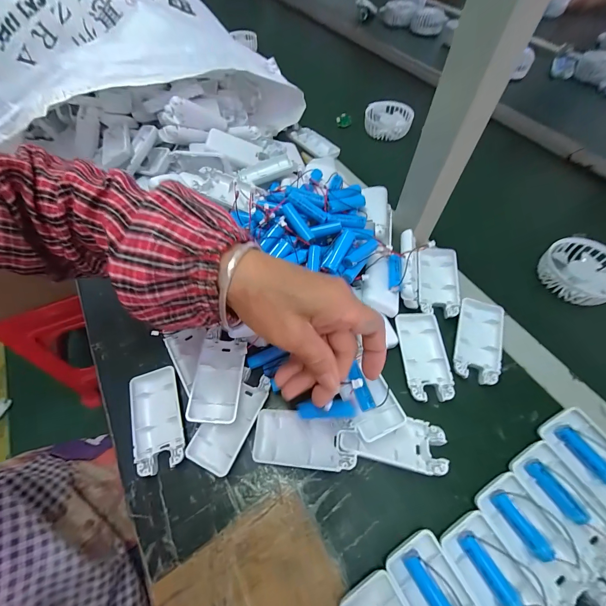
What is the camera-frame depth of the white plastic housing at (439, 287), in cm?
35.8
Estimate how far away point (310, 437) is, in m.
0.26
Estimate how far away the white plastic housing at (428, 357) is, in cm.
31.4
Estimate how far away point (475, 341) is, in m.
0.31
